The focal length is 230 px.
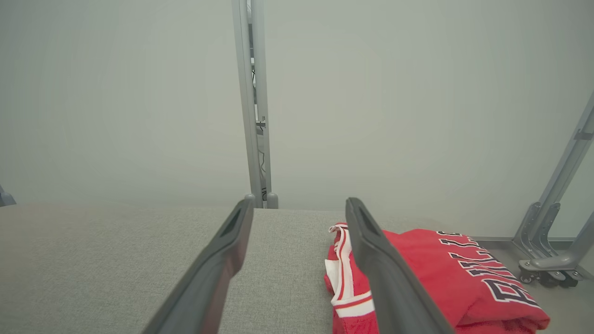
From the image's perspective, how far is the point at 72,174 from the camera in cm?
75.3

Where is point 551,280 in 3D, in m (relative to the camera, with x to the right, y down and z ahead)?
(0.778, 0.351, 0.654)

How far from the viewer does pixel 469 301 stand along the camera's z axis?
20.6cm

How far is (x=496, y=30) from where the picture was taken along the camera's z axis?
547 mm

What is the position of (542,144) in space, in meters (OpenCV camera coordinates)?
(0.728, -0.063, 0.649)

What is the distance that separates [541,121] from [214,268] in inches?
36.28

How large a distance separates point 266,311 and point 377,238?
23.2 cm

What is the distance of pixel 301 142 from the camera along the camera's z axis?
69.8 centimetres

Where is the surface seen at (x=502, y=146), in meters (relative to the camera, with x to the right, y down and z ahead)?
(0.607, -0.058, 0.660)

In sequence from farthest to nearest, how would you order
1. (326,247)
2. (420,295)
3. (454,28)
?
1. (454,28)
2. (326,247)
3. (420,295)

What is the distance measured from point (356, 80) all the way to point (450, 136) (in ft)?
1.065

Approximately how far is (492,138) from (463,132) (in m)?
0.090

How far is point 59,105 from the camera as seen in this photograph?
0.656 metres

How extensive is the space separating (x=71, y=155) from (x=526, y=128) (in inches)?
55.19

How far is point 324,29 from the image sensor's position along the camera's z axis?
57.3 centimetres

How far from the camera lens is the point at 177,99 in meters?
0.648

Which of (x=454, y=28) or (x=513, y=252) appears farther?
(x=513, y=252)

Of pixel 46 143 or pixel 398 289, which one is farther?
pixel 46 143

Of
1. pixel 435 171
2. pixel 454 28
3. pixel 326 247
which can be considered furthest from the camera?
pixel 435 171

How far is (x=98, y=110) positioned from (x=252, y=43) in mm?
504

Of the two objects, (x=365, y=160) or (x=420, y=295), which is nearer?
(x=420, y=295)

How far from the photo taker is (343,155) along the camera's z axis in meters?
0.706

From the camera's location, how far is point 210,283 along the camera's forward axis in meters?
0.064
